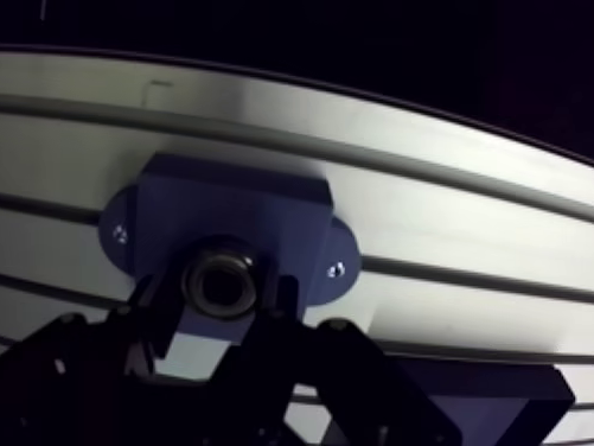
**Question:** Point x=519, y=188 — depth?
**Answer:** 20 cm

**Question:** Where along the depth axis is point x=461, y=263, counting from the camera?
**Answer:** 21 cm

**Question:** What is the depth value of point x=19, y=311?
**Answer:** 22 cm

**Question:** Tell me the distance from the camera to point x=33, y=59.
**Answer:** 16 cm

**Question:** Find how much deeper point x=593, y=370 is than point x=30, y=192 in this image.
**Answer:** 7 cm

**Question:** What's the distance between point x=30, y=192 and point x=19, y=311?
**Answer:** 8 cm

**Question:** I want to know how far point x=329, y=112 is from the camera.
**Answer:** 18 cm

**Question:** Using depth, how far is point x=519, y=188 from point x=461, y=263?
**Answer:** 5 cm

